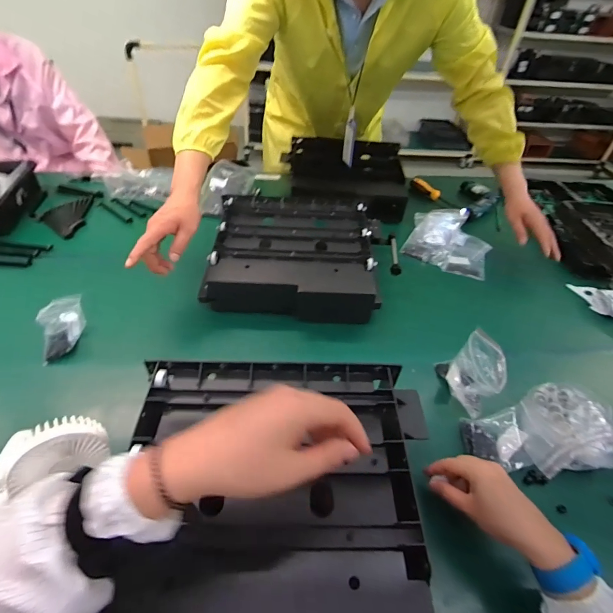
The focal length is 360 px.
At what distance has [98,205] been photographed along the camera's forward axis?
105.4 cm

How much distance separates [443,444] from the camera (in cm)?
56.0

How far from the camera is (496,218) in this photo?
42.20 inches

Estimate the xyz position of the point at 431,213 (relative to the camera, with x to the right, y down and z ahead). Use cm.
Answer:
(34.1, -25.4, 97.7)

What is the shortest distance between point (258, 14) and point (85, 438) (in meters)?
0.823

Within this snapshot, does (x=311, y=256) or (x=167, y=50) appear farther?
(x=167, y=50)

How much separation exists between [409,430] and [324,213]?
0.547 m

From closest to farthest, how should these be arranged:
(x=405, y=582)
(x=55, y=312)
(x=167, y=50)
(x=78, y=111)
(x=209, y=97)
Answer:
(x=405, y=582), (x=55, y=312), (x=209, y=97), (x=78, y=111), (x=167, y=50)

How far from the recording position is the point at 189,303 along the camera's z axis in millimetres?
741

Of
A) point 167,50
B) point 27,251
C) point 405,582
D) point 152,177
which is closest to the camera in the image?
point 405,582

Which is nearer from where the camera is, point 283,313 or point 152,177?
point 283,313

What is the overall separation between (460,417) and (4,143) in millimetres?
1761

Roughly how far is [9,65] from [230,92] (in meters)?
1.046

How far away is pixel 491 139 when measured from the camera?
0.892 metres

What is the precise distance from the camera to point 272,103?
1.236 metres

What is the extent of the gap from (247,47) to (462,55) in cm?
49.2

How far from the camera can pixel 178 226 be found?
63.0cm

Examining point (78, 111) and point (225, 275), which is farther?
point (78, 111)

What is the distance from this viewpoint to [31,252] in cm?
86.6

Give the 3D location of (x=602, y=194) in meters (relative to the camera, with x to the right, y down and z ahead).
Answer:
(0.943, -0.358, 1.143)

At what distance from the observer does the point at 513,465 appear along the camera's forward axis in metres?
0.486

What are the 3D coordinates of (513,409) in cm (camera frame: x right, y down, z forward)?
(31.7, 15.8, 55.1)

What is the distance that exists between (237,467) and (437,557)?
341 mm
